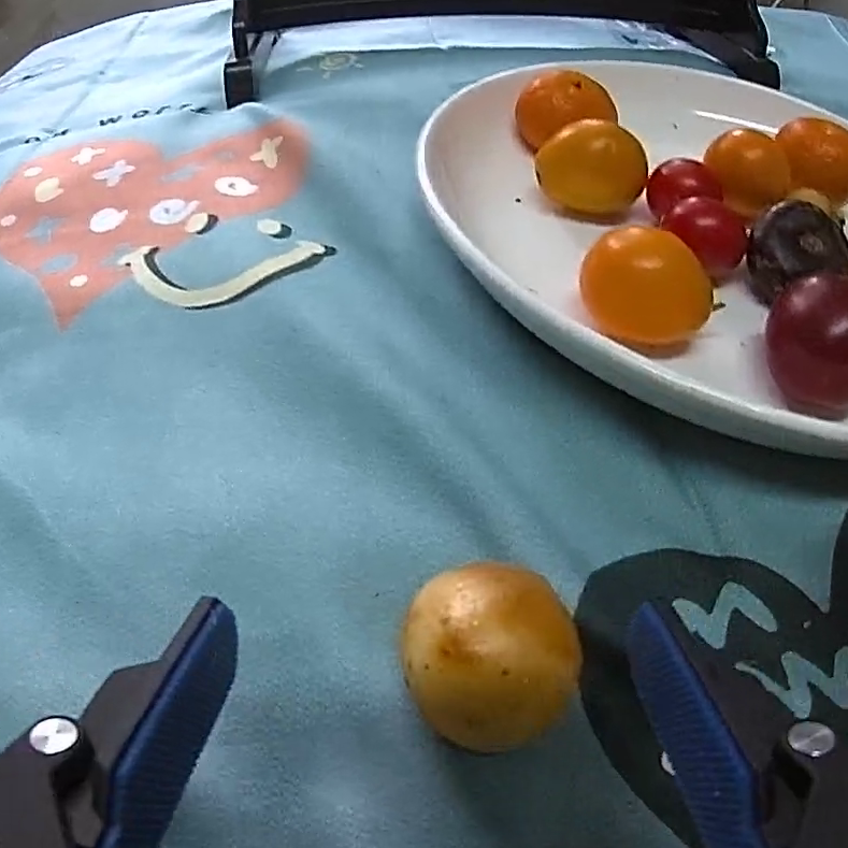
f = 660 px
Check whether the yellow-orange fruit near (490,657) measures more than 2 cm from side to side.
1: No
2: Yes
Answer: 2
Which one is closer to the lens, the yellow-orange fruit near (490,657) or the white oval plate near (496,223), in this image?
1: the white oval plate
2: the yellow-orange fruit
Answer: 2
